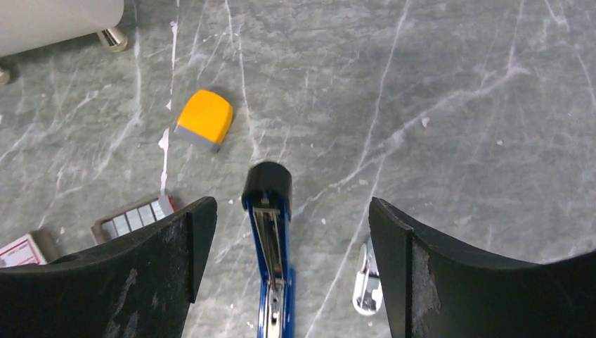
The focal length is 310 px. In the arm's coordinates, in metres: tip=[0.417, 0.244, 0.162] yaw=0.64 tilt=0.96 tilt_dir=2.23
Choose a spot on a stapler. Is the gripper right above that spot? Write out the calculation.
Stapler: at (268, 186)
Going straight down, the gripper lands at: (295, 203)
Offset right in the image: about -0.014 m
Offset up in the image: about 0.011 m
Image right, in the arm's axes = (cos(yaw), sin(yaw)) = (cos(0.64), sin(0.64)) = (0.802, 0.597)
Image up, in the arm's axes = (-sin(yaw), cos(yaw)) = (-0.597, 0.802)
Move = offset right * image right + offset up * image up = -0.014 * (0.802, 0.597) + 0.011 * (-0.597, 0.802) = (-0.018, 0.000) m
Goal = tip + move = (0.417, 0.244) + (-0.018, 0.000) = (0.399, 0.244) m
Length of the move = sqrt((-0.018)^2 + 0.000^2) = 0.018 m
Lined up (within 0.02 m)? 0.018 < 0.02, so yes
